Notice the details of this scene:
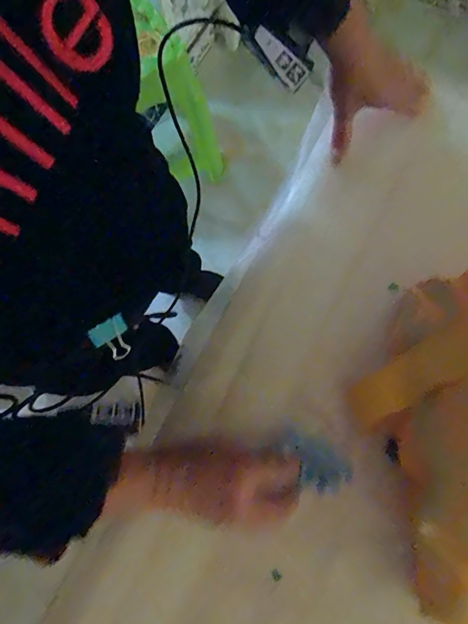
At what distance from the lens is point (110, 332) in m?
0.361

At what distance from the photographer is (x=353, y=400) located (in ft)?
1.329

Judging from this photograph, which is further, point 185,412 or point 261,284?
point 261,284

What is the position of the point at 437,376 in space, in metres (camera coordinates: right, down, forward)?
(0.173, 0.054, 0.344)

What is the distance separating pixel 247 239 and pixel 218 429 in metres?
0.215

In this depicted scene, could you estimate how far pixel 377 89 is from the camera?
425 millimetres

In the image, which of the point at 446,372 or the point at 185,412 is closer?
the point at 446,372

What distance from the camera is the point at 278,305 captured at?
0.462 meters

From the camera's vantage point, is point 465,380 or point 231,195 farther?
point 231,195

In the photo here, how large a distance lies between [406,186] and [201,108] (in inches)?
9.79

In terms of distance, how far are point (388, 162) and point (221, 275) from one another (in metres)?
0.236

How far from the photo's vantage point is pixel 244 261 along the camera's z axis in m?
0.470

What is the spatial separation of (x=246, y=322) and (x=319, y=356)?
8.7cm

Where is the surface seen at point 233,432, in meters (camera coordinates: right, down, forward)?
(0.000, 0.119, 0.401)

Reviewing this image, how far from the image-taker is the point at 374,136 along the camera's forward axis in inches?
18.37

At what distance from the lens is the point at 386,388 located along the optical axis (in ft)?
1.256

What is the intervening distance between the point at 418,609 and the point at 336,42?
1.696 feet

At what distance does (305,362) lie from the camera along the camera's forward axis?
0.435 meters

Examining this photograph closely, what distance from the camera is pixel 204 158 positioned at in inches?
18.29

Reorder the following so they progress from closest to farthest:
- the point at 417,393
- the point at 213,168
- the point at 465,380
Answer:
the point at 465,380 < the point at 417,393 < the point at 213,168

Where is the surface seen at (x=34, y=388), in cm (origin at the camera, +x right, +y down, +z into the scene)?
(-17.6, 6.7, 35.6)

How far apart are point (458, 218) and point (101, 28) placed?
0.412 m

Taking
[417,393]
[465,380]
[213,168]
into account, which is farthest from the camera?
[213,168]
